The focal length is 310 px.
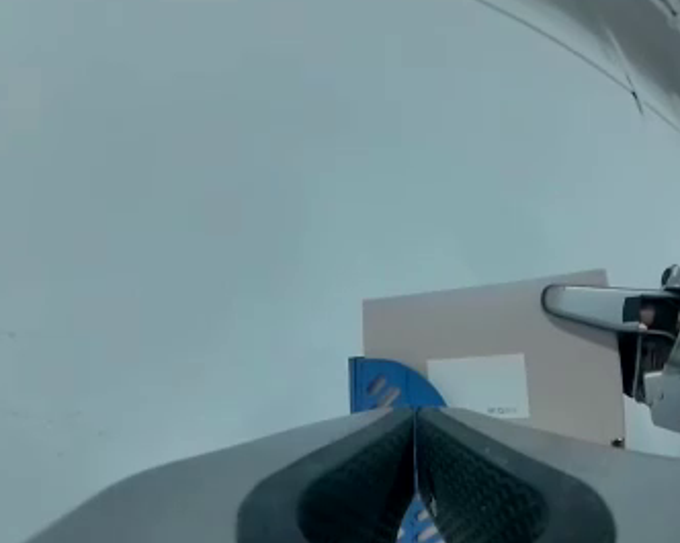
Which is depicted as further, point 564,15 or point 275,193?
point 564,15

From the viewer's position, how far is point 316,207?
528 millimetres

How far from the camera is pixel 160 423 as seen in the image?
0.429 meters

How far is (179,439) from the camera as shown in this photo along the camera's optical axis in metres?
0.430

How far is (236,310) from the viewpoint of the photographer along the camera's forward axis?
47.8 centimetres

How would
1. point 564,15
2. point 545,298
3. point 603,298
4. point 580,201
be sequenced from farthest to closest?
point 564,15 → point 580,201 → point 545,298 → point 603,298

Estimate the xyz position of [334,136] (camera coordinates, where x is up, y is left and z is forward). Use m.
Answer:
(0.253, 0.015, 0.556)

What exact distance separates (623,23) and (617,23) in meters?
0.164

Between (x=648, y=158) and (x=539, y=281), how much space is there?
1.312 metres

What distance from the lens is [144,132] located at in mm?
487

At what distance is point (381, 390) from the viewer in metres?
0.290

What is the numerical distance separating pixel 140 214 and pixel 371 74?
1.710 ft

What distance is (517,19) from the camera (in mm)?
783

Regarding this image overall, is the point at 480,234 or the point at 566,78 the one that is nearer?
the point at 480,234

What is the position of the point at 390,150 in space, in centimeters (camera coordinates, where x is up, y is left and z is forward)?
(23.8, -9.3, 57.6)

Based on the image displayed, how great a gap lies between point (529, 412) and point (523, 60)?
1019 millimetres

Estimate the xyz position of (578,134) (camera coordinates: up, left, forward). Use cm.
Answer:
(43.7, -72.5, 73.1)

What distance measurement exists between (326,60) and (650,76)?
2.107 m

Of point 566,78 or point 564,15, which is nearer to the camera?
point 566,78

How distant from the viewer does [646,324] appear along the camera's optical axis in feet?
0.548

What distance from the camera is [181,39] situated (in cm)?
52.3

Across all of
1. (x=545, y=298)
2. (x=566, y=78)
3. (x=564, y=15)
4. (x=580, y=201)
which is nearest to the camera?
(x=545, y=298)

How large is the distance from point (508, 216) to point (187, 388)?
69.6 centimetres
